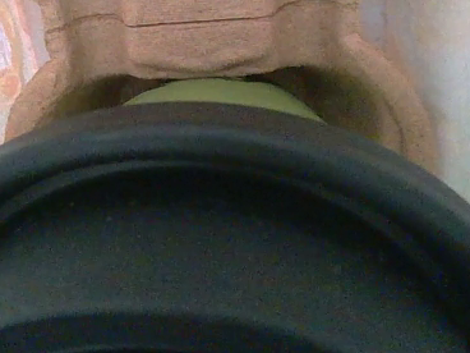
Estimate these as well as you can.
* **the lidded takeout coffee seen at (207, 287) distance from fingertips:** 4.9 cm
